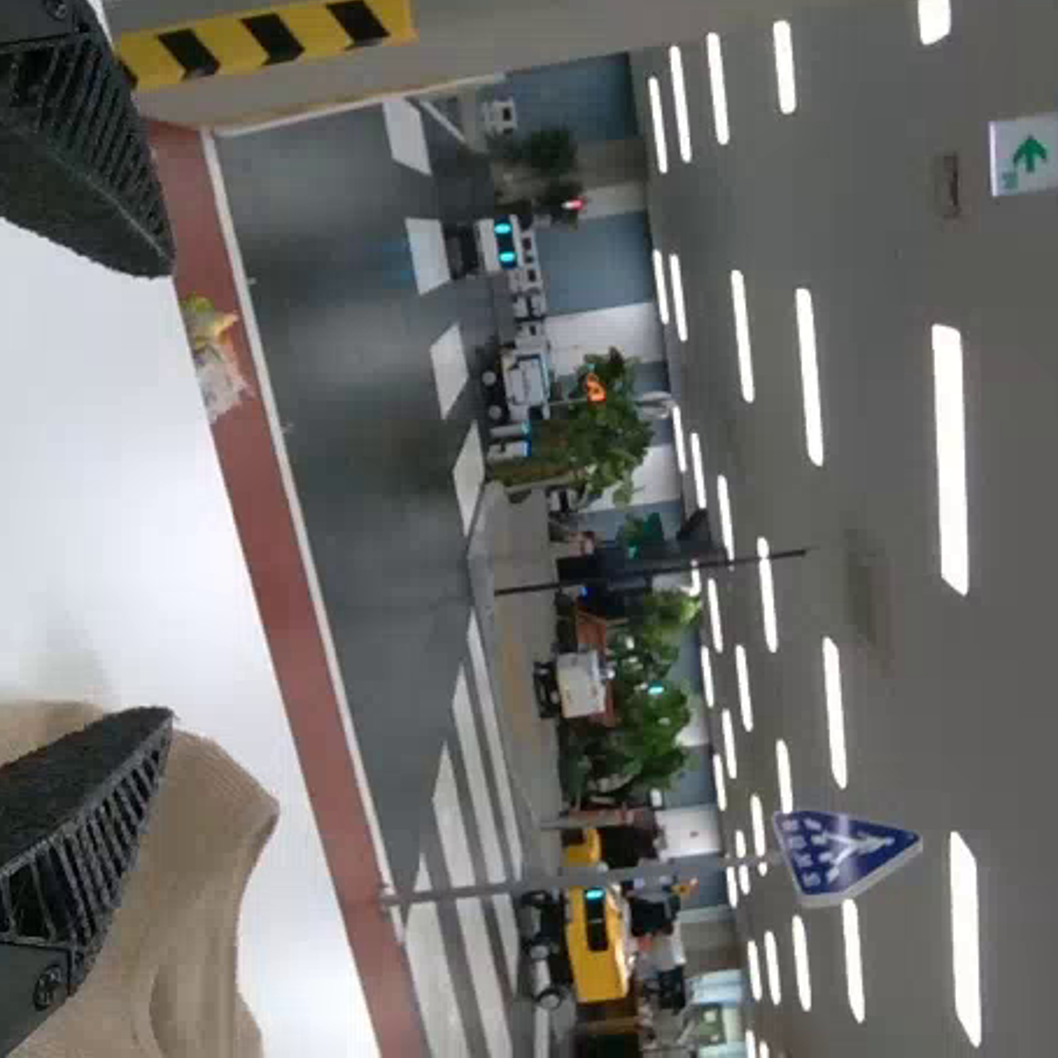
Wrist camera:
(1) The road sign located at 840,854 width?
Solution: About 0.43 metres.
(2) Need depth of the road sign located at 840,854 from the camera.
Solution: About 3.27 metres.
